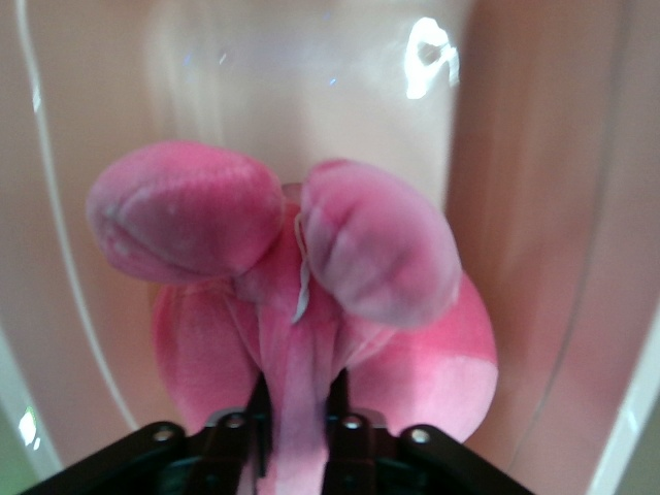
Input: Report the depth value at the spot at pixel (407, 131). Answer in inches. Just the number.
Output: 9.6
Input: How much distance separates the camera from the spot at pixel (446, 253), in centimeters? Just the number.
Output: 14.2
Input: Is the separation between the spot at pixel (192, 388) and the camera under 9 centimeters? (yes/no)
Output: No
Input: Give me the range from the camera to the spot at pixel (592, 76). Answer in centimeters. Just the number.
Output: 18.6
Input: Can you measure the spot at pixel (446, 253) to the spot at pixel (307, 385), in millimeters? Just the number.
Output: 67
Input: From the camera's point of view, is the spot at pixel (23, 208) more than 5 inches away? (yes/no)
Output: Yes
